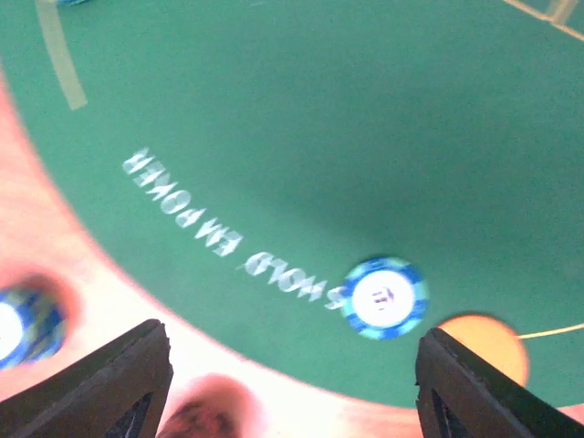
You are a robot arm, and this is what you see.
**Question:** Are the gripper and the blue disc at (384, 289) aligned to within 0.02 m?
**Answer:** Nope

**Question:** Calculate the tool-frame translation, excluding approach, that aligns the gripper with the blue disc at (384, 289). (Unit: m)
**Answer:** The gripper should go 0.042 m right and 0.034 m down.

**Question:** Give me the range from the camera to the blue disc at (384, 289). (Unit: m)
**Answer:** It's about 0.173 m away.

